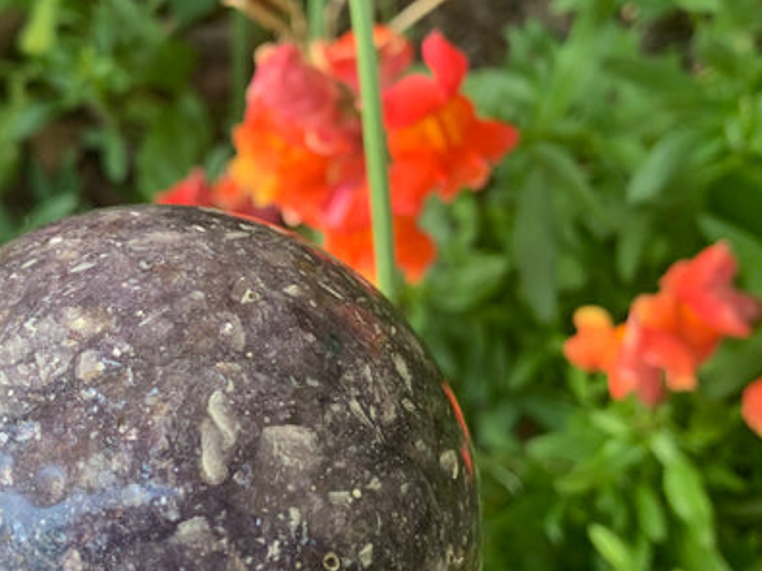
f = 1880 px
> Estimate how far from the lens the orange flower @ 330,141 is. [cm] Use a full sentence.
Seen from the camera, the orange flower @ 330,141 lies at a depth of 39.5cm.
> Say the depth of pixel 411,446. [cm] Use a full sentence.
The depth of pixel 411,446 is 31.4cm.
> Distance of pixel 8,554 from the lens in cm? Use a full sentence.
The estimated depth of pixel 8,554 from the camera is 29.9cm.
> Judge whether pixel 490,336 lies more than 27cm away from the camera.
yep
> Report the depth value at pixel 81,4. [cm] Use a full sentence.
Looking through the camera, pixel 81,4 is about 54.8cm away.
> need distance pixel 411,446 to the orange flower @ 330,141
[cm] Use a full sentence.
The actual distance between pixel 411,446 and the orange flower @ 330,141 is close to 9.9cm.
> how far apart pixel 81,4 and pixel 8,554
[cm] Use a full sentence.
The Euclidean distance from pixel 81,4 to pixel 8,554 measures 27.7cm.
